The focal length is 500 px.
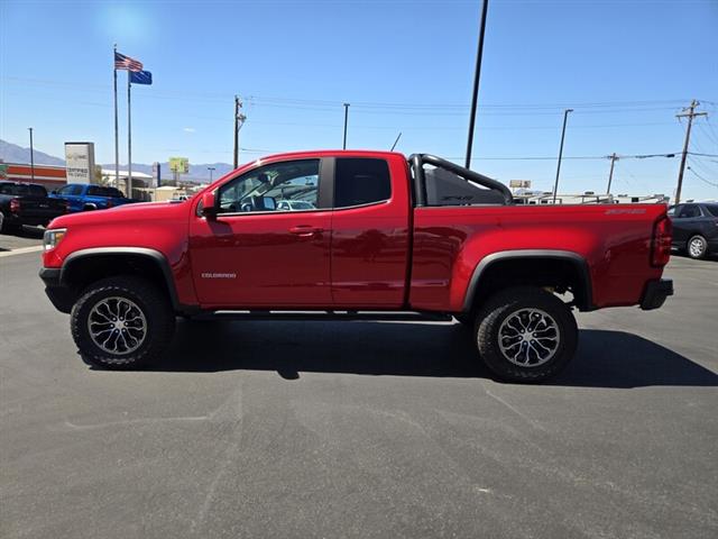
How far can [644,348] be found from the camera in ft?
18.4

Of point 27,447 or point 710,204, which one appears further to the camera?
point 710,204

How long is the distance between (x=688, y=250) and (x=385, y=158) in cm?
1482

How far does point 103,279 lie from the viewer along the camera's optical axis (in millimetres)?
4652

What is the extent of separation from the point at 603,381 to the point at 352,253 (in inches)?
101

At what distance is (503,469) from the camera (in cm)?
297

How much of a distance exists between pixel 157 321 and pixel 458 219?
9.32ft

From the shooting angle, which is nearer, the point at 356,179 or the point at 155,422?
the point at 155,422

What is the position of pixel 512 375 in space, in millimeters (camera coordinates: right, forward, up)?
(1353, 4402, -937)

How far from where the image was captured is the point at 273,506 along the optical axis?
2.58 meters

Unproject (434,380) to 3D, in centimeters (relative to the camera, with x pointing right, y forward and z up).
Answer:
(68, 447, -99)

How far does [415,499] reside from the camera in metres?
2.66

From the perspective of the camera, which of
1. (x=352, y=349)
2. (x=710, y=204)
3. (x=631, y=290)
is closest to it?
(x=631, y=290)

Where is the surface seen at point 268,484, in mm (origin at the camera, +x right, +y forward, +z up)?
(-504, 2781, -1199)

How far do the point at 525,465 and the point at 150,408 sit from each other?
2.69 m

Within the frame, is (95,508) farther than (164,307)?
No

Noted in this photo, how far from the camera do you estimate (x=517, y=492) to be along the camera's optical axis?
274 centimetres

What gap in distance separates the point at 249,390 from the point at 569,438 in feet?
8.04

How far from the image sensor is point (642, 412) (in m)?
3.85

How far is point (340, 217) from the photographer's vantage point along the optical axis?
4.39 metres

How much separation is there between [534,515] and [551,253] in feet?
7.48

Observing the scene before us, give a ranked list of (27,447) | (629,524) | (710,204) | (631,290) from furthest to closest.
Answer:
(710,204), (631,290), (27,447), (629,524)

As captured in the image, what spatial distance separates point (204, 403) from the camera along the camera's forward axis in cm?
385
